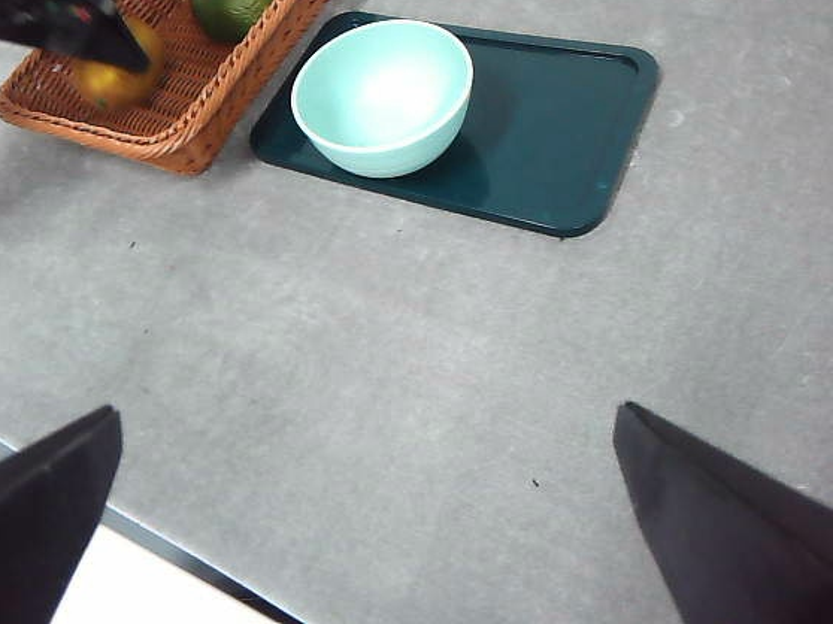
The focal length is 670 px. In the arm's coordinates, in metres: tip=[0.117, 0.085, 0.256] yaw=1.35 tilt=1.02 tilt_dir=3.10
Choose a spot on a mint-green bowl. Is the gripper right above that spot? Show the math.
Mint-green bowl: pixel (379, 97)
Where the gripper would land: below the image
Gap right in the image ≈ -0.050 m
Gap up in the image ≈ 0.336 m
Image right, in the arm's axes = (cos(yaw), sin(yaw)) = (cos(1.35), sin(1.35)) = (0.219, 0.976)
Image up, in the arm's axes = (-sin(yaw), cos(yaw)) = (-0.976, 0.219)
Move = gap right × image right + gap up × image up = -0.050 × (0.219, 0.976) + 0.336 × (-0.976, 0.219) = (-0.339, 0.025) m
Target = tip + move = (0.117, 0.085) + (-0.339, 0.025) = (-0.222, 0.110) m
Length of the move = √((-0.339)² + 0.025²) = 0.340 m
Lined up (within 0.02 m)? 0.340 ≥ 0.02, so no
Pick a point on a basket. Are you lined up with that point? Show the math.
Basket: pixel (178, 132)
Where the gripper would land: below the image
Gap right in the image ≈ -0.177 m
Gap up in the image ≈ 0.287 m
Image right, in the arm's axes = (cos(yaw), sin(yaw)) = (cos(1.35), sin(1.35)) = (0.219, 0.976)
Image up, in the arm's axes = (-sin(yaw), cos(yaw)) = (-0.976, 0.219)
Move = gap right × image right + gap up × image up = -0.177 × (0.219, 0.976) + 0.287 × (-0.976, 0.219) = (-0.319, -0.110) m
Target = tip + move = (0.117, 0.085) + (-0.319, -0.110) = (-0.202, -0.025) m
Length of the move = √((-0.319)² + (-0.110)²) = 0.337 m
Lined up (within 0.02 m)? 0.337 ≥ 0.02, so no
